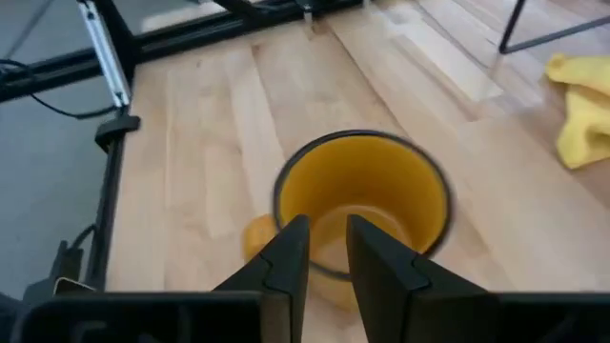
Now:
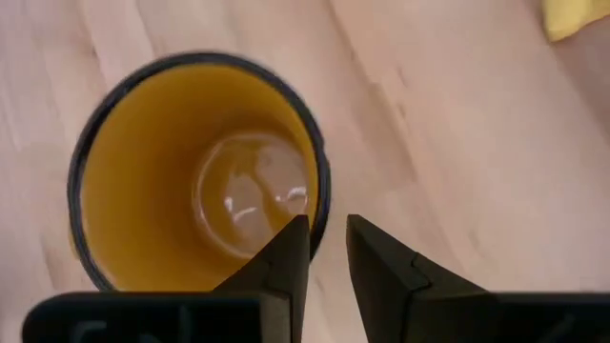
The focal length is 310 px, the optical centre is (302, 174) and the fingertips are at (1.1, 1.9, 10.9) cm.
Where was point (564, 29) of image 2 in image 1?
[573, 162]
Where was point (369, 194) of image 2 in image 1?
[454, 261]
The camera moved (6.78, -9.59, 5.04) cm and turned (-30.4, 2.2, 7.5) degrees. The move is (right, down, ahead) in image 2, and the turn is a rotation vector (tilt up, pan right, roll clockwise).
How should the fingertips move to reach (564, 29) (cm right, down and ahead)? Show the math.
In image 1: (573, 162)
Lens distortion: small
With the camera's turn undone = (573, 162) rotated by (30.4, -2.2, -7.5) degrees = (592, -65)
Disparity in y = -65 − 29 = -94 px
Pixels from centre = -65 − 174 = -239 px
Depth = (focal length × move down − pixels from centre × move ahead) ÷ disparity = (310 × (-9.59) − (-239) × 5.04) ÷ (-94) = (-2972.9 − (-1204.56)) ÷ (-94) = -1768.34 ÷ (-94) = 18.8 cm
Right of the camera ≈ 16.1 cm
Down from the camera ≈ -8.9 cm
From the fingertips = (right, down, depth) − fingertips = (16.1, -8.9, 18.8) − (1.1, 1.9, 10.9) = (15.0, -10.8, 7.9) cm
If I closed now, would that point be between the fingertips? no
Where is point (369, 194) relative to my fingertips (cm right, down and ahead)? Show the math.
In image 1: (454, 261)
Lens distortion: small
With the camera's turn undone = (454, 261) rotated by (30.4, -2.2, -7.5) degrees = (440, 73)
Disparity in y = 73 − 194 = -121 px
Pixels from centre = 73 − 174 = -101 px
Depth = (focal length × move down − pixels from centre × move ahead) ÷ disparity = (310 × (-9.59) − (-101) × 5.04) ÷ (-121) = (-2972.9 − (-509.04)) ÷ (-121) = -2463.86 ÷ (-121) = 20.4 cm
Right of the camera = (x − centre x) × depth ÷ focal length = (369 − 302) × 20.4 ÷ 310 = 4.4 cm
Down from the camera = (y − centre y) × depth ÷ focal length = (194 − 174) × 20.4 ÷ 310 = 1.3 cm
From the fingertips = (right, down, depth) − fingertips = (4.4, 1.3, 20.4) − (1.1, 1.9, 10.9) = (3.3, -0.6, 9.5) cm
If I closed now, would that point be between the fingertips? no
